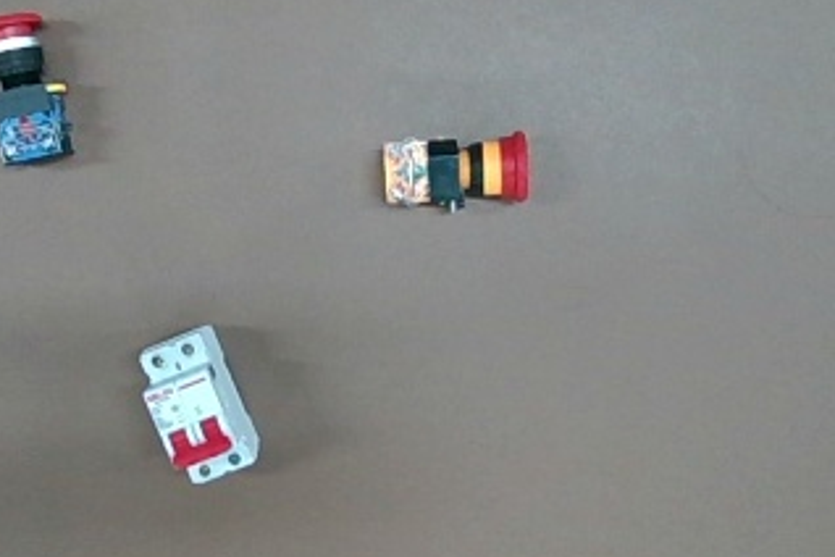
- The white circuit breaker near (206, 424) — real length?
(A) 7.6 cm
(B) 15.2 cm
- (A)
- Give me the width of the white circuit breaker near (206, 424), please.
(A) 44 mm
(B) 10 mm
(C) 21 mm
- (A)
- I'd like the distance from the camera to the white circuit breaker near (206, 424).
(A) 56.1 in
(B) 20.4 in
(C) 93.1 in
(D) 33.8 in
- (B)
